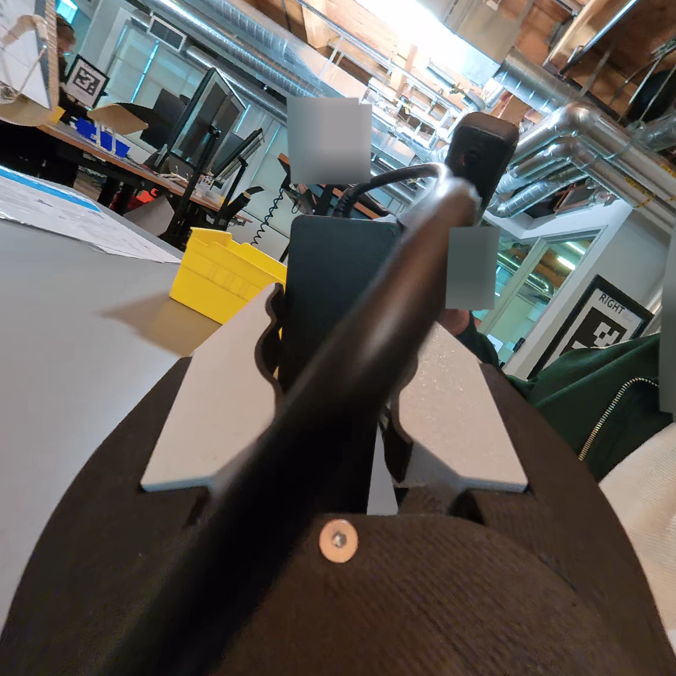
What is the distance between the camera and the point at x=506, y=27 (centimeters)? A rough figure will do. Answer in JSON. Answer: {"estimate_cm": 204}
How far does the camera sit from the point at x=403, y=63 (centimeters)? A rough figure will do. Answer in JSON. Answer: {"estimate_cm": 349}
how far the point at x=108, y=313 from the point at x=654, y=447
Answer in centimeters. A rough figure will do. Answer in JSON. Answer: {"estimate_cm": 52}
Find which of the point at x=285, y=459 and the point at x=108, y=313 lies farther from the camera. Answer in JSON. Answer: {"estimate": "point at x=108, y=313"}
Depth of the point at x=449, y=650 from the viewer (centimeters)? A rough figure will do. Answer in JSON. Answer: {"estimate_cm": 4}
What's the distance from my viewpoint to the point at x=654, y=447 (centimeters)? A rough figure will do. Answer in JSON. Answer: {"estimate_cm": 27}
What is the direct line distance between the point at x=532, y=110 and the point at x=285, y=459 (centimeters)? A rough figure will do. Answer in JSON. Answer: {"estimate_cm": 379}
